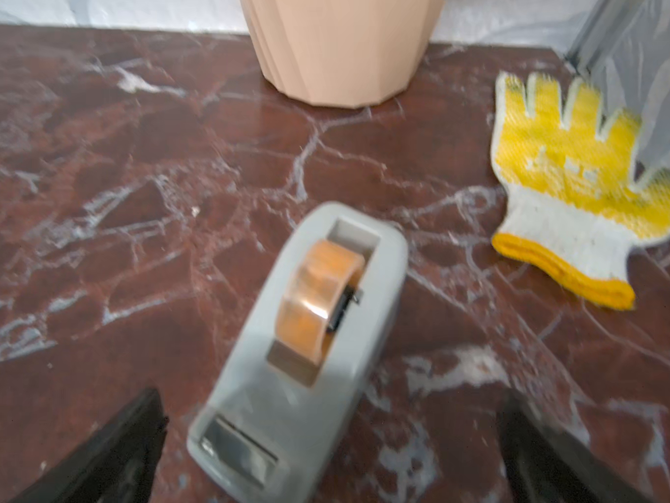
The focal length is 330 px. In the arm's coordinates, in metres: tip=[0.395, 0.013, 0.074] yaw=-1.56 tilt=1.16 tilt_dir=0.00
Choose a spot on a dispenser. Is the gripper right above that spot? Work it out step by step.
Dispenser: pixel (300, 361)
Spot straight below the gripper: (326, 428)
Offset right in the picture ≈ -0.011 m
Offset up in the picture ≈ 0.021 m
Picture right, in the arm's axes = (cos(yaw), sin(yaw)) = (cos(-1.56), sin(-1.56)) = (0.011, -1.000)
Picture up, in the arm's axes = (-sin(yaw), cos(yaw)) = (1.000, 0.011)
Move = offset right * picture right + offset up * picture up = -0.011 * (0.011, -1.000) + 0.021 * (1.000, 0.011) = (0.021, 0.011) m
Goal = tip + move = (0.395, 0.013) + (0.021, 0.011) = (0.416, 0.024) m
Length of the move = sqrt(0.021^2 + 0.011^2) = 0.024 m
Lined up (within 0.02 m)? 0.024 >= 0.02, so no
